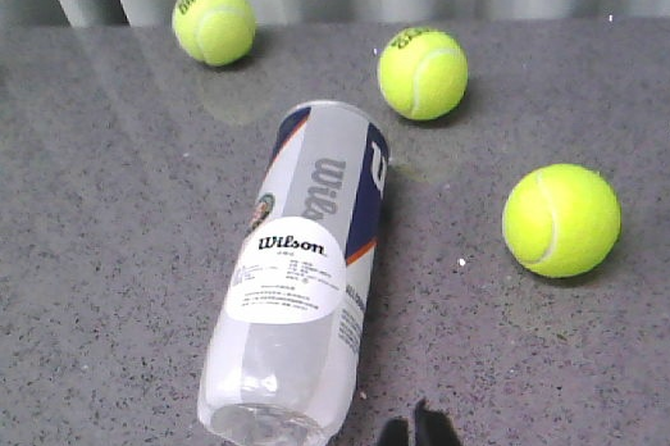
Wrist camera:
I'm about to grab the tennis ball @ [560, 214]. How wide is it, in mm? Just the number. 66
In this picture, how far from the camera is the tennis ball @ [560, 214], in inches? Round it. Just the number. 13
